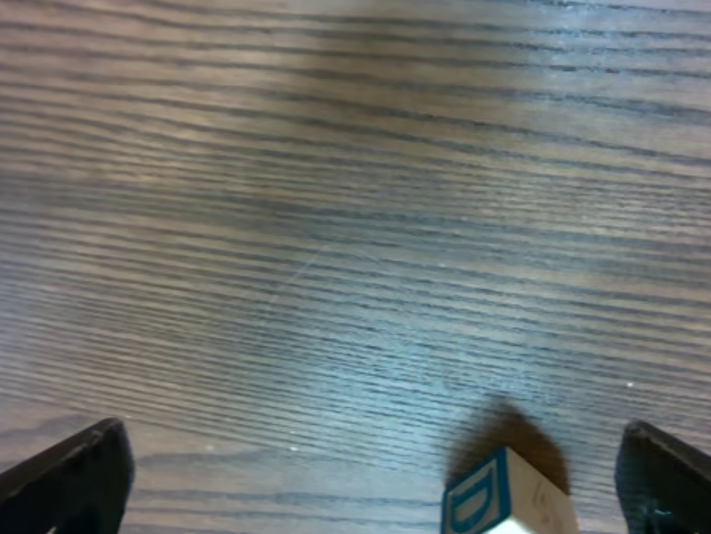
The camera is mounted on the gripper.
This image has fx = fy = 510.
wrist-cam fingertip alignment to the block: Right 0.04 metres; down 0.05 metres
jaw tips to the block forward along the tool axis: 0.03 metres
